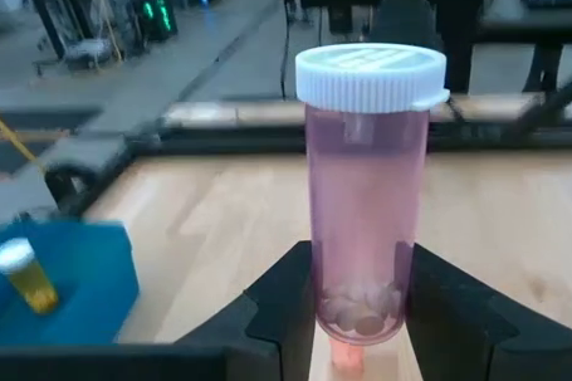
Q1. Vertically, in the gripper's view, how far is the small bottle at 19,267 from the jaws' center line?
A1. Down 10.9 cm

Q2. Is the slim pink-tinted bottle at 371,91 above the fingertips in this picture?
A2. Yes

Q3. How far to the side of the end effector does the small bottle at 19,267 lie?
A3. Left 24.9 cm

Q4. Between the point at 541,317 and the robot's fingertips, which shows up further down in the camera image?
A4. The point at 541,317

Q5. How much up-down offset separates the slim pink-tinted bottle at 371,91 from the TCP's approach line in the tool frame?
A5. Up 4.8 cm

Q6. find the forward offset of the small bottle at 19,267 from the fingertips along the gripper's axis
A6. 17.9 cm

